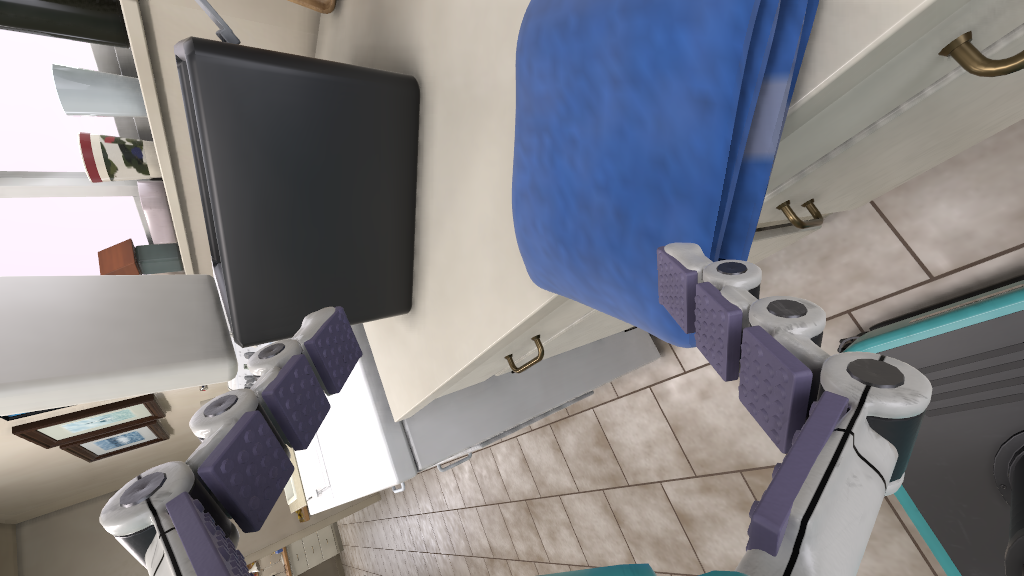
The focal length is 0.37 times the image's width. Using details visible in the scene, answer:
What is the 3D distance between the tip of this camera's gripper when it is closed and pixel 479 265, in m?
0.304

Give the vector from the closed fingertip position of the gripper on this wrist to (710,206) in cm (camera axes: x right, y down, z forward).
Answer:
(10.2, -4.6, 4.9)

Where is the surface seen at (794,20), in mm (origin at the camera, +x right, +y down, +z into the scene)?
(129, -122, 183)

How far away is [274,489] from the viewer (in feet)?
0.332

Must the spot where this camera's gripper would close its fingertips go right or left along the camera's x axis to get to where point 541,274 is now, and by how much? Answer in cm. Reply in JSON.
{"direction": "right", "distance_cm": 2.7}

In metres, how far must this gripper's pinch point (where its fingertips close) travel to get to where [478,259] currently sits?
0.304

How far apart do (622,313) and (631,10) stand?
0.171 metres

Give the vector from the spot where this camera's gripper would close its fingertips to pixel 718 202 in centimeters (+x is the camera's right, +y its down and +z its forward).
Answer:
(10.5, -4.8, 4.8)

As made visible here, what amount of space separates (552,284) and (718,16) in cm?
19.4

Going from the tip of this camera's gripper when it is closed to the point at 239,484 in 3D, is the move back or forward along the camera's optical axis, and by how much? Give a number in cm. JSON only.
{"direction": "back", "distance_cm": 5.8}

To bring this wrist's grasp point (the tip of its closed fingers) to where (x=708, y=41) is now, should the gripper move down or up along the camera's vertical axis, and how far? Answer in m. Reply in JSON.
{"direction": "up", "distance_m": 0.116}

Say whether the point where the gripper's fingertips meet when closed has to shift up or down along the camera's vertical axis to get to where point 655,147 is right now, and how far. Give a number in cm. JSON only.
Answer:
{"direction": "up", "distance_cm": 8.0}

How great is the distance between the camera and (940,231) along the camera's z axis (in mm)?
787

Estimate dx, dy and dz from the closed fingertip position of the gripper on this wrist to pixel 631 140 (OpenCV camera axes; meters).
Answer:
(0.070, -0.087, 0.072)

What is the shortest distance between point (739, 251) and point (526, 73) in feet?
0.578

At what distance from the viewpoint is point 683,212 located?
0.675 ft

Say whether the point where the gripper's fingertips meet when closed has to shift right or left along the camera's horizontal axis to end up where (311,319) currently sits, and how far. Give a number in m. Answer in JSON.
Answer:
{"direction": "left", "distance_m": 0.066}

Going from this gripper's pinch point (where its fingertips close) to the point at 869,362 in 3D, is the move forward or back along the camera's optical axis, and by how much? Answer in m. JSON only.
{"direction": "back", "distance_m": 0.076}

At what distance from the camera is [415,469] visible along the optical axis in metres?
0.776

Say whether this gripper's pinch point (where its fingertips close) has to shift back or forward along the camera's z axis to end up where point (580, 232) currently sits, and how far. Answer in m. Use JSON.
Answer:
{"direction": "forward", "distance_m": 0.111}
